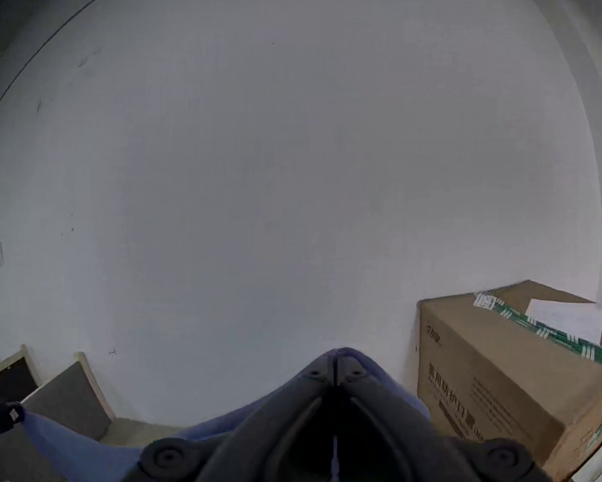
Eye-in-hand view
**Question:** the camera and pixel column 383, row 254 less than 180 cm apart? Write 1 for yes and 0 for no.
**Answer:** 1

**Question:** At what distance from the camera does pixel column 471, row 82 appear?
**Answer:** The camera sees pixel column 471, row 82 at a depth of 65.4 cm.

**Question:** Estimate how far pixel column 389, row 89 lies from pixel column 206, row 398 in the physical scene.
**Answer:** The segment joining pixel column 206, row 398 and pixel column 389, row 89 has a length of 132.0 cm.

